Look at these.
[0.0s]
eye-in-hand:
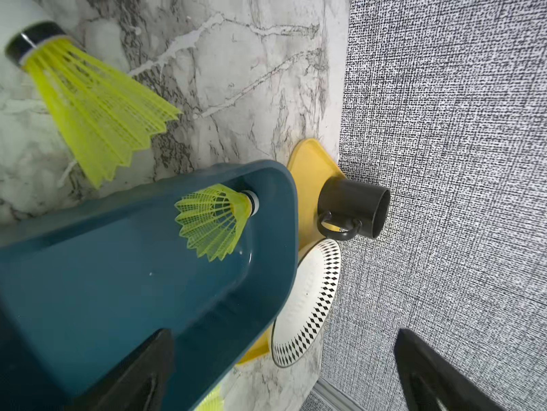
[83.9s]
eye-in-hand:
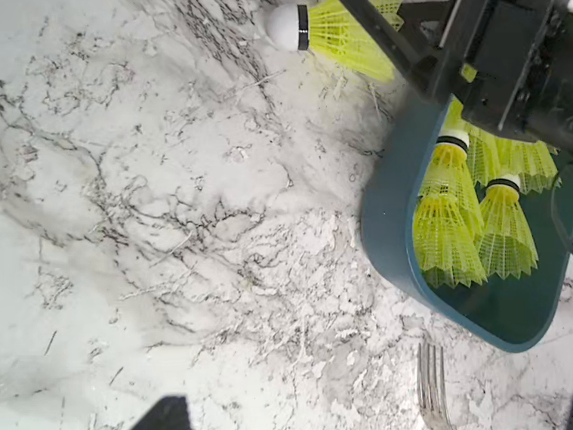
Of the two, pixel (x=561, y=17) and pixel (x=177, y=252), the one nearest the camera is pixel (x=561, y=17).
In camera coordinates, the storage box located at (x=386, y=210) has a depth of 31 centimetres.
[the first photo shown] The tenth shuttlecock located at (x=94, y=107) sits 11 centimetres from the camera.
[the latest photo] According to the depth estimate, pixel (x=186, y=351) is 30 centimetres from the camera.
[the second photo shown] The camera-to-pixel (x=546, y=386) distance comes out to 46 centimetres.
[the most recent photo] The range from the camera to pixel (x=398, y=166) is 32 centimetres.
